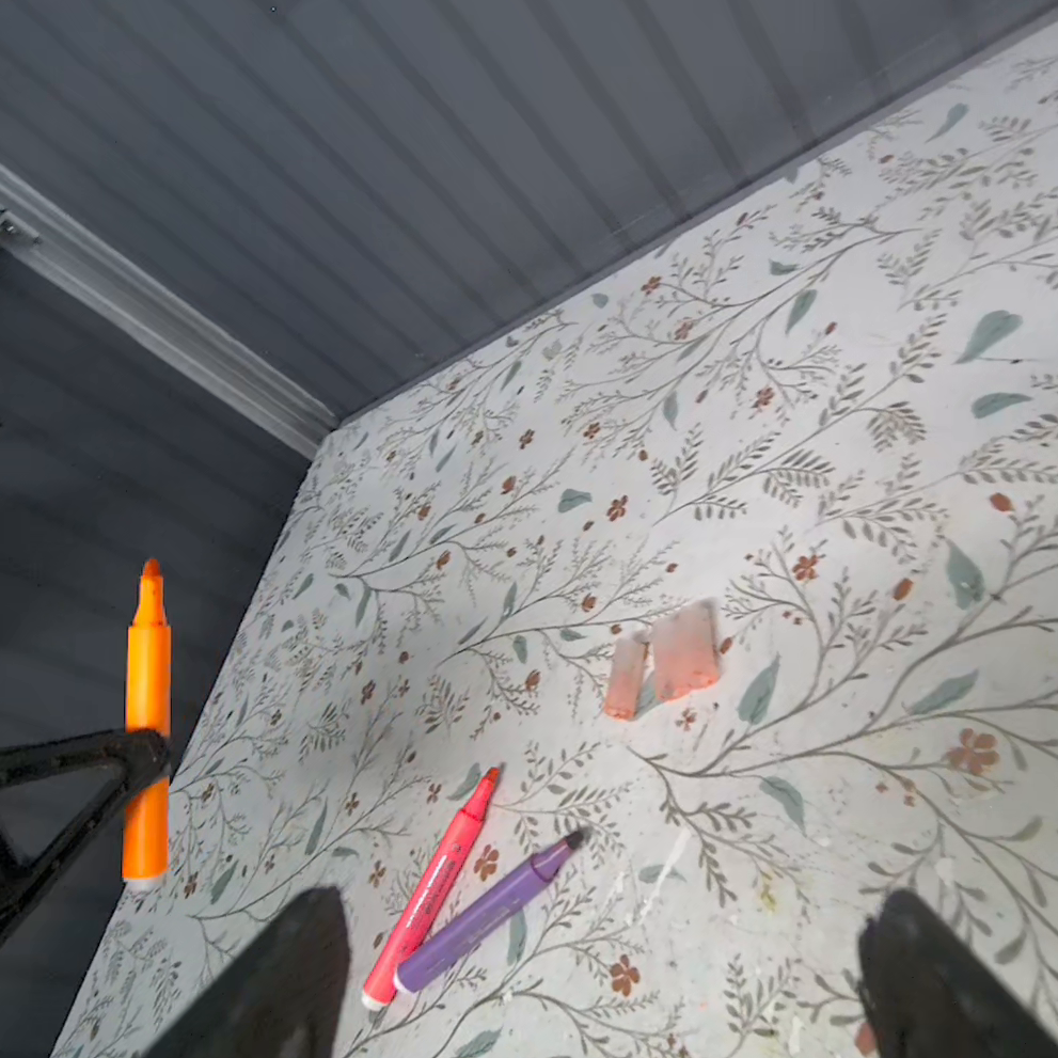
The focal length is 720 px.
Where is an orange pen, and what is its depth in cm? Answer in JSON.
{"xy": [149, 645], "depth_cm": 29.4}
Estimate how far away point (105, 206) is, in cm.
70.6
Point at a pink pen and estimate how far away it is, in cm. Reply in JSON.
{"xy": [463, 832], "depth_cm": 38.1}
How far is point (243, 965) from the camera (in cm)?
7.8
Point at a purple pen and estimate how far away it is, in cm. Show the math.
Pixel: (527, 880)
Edge pixels: (396, 987), (584, 834)
Span in pixels = sqrt((584 - 396)**2 + (987 - 834)**2) = 242 px
True span ~ 12.2 cm
Depth = focal length * true span / span in pixels = 720 * 12.2 / 242 = 36.3 cm
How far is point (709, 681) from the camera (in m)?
0.337
